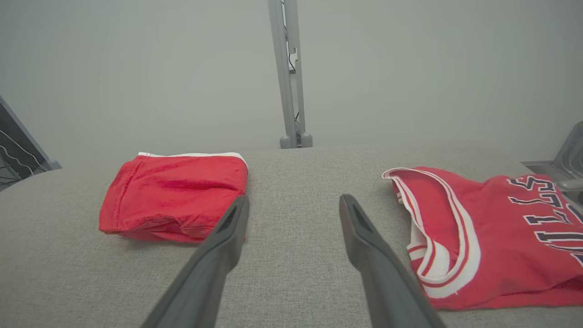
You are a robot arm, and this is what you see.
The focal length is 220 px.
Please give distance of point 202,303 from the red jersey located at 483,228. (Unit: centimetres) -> 26.9cm
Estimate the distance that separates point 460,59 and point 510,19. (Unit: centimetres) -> 14.3cm
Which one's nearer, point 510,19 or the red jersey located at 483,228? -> The red jersey located at 483,228
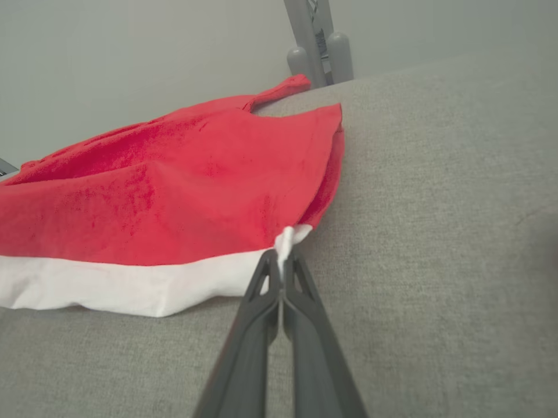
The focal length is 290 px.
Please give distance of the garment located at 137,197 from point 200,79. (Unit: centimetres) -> 49.4cm
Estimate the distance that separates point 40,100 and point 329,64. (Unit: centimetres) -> 67.1cm
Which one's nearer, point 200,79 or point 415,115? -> Point 415,115
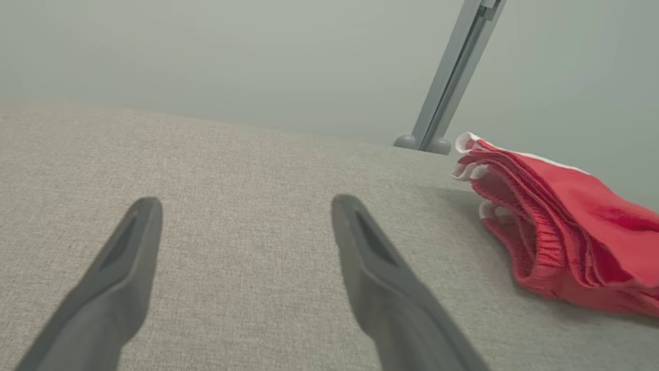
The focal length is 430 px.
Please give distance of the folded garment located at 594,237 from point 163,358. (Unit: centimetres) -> 25.7cm
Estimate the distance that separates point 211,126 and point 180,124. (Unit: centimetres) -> 3.2cm
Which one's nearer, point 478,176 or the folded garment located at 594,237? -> The folded garment located at 594,237
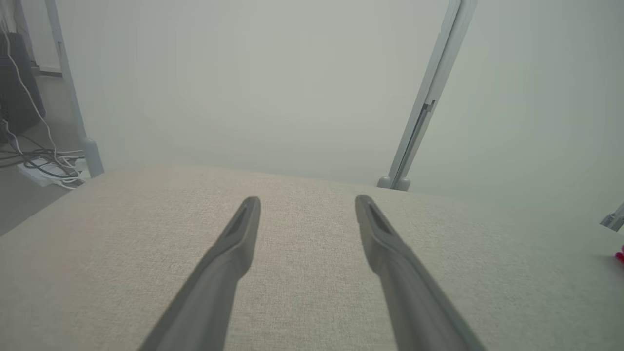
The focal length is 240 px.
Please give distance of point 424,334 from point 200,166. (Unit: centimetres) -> 44.6cm
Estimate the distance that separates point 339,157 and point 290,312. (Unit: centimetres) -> 61.5cm
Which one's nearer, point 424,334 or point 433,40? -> Point 424,334
